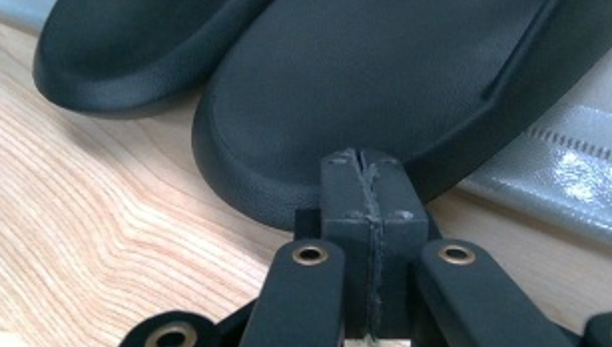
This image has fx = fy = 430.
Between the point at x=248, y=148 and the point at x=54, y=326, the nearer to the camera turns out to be the point at x=248, y=148.
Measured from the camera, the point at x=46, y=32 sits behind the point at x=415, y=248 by 3.6 inches.
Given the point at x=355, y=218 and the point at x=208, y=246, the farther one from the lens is the point at x=208, y=246.
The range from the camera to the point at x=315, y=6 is 5.7 inches.
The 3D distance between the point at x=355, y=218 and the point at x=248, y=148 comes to 2.1 inches.
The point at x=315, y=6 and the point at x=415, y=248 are 3.9 inches apart.
